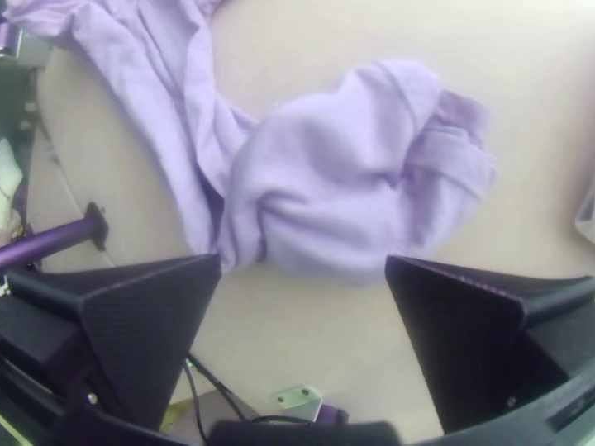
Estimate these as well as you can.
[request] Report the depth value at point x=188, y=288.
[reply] 8.5 centimeters.
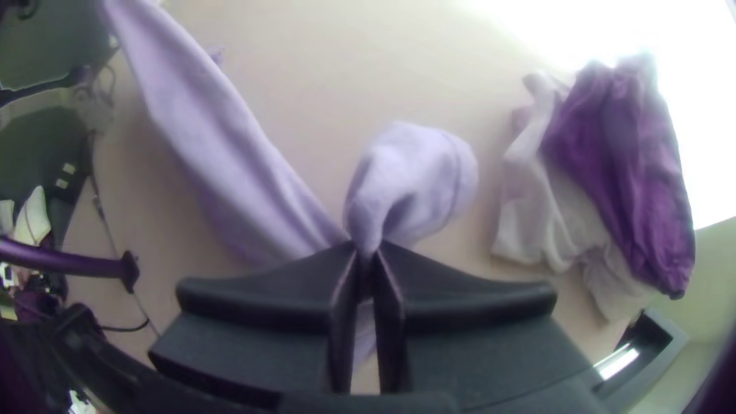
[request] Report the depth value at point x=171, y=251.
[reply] 25.8 centimeters.
